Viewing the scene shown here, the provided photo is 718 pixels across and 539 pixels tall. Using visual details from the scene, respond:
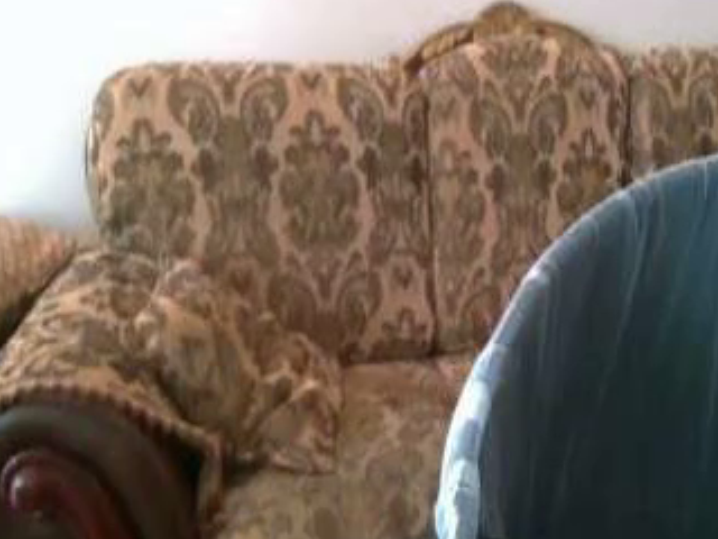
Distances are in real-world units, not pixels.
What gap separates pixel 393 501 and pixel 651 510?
37.62 inches

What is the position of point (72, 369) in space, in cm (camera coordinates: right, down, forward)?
(-43.1, 11.4, 113.5)

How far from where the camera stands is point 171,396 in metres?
1.266

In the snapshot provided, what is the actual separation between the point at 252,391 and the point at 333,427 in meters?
0.160

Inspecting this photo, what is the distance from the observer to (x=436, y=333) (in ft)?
5.748

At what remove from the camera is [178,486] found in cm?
116.9

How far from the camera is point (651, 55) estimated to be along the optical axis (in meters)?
1.849

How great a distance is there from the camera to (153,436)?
1.154 metres

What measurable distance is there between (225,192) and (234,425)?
19.53 inches

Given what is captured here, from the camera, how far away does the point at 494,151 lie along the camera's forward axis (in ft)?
5.774

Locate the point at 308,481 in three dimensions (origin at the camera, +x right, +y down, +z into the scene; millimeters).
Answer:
(-85, 273, 1252)

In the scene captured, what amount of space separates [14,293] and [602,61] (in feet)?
4.622

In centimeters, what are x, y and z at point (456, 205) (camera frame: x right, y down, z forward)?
(23.8, -11.5, 175.6)

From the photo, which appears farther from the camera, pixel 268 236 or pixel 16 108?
pixel 16 108

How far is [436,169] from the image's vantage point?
1.755 meters

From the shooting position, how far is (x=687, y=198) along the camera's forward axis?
259 mm

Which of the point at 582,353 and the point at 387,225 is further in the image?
the point at 387,225

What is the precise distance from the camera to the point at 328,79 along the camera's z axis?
170.6cm

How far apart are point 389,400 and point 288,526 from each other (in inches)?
15.55

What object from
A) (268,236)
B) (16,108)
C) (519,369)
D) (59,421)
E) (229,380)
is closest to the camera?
(519,369)

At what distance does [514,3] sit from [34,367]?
1400 mm

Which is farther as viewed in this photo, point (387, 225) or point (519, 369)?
point (387, 225)

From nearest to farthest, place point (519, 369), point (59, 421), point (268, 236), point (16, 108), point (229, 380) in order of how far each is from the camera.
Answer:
1. point (519, 369)
2. point (59, 421)
3. point (229, 380)
4. point (268, 236)
5. point (16, 108)
